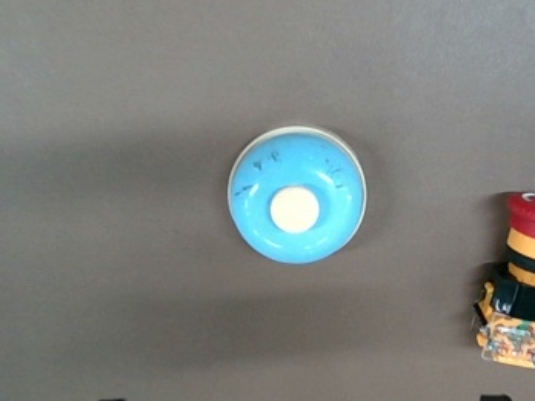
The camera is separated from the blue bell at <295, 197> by 24 cm.
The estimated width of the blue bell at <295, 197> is 6 cm.
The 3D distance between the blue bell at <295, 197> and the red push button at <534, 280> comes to 11 cm.
